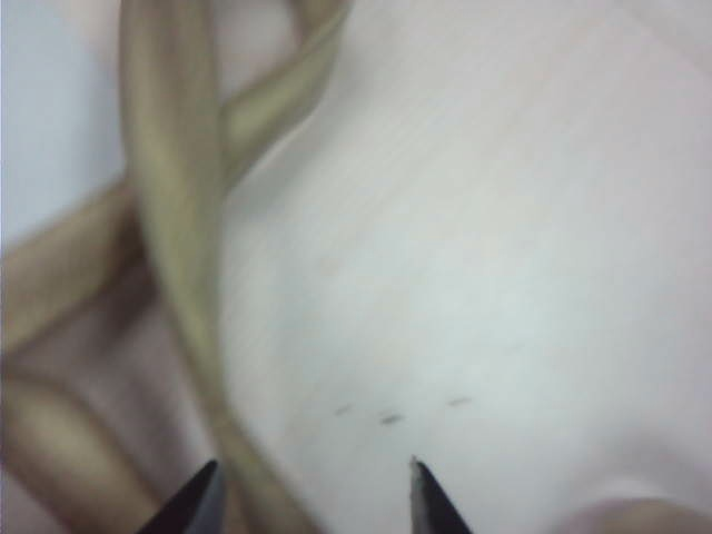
Compare the depth of the point at (414,27) and the point at (488,386). Which is farther?
Answer:
The point at (414,27)
The point at (488,386) to the point at (29,55), how far?
Answer:
0.174 meters
Work out how far the point at (41,414) is from the camera's viewpoint.
Answer:
0.117 meters
How far apart, point to point, are the point at (191,104) and the point at (414,27)?
Answer:
0.103 meters
